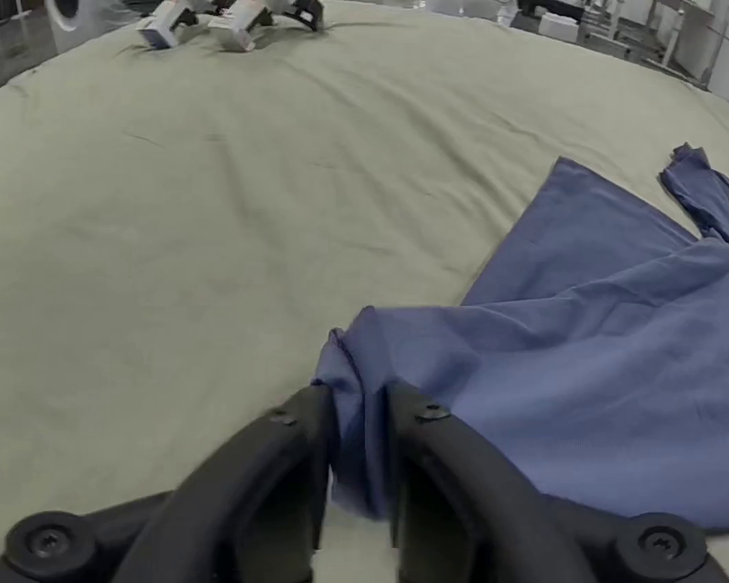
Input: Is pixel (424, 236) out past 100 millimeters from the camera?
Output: yes
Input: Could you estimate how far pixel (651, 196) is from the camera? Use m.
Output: 0.340 meters from the camera.
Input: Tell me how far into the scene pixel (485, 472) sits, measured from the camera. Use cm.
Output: It's about 7.3 centimeters away.
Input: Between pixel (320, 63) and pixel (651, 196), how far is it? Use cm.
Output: Approximately 46.8 centimeters.
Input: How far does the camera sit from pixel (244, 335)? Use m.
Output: The camera is 0.219 meters from pixel (244, 335).
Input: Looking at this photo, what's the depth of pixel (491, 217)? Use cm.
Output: Depth: 29.7 centimeters.
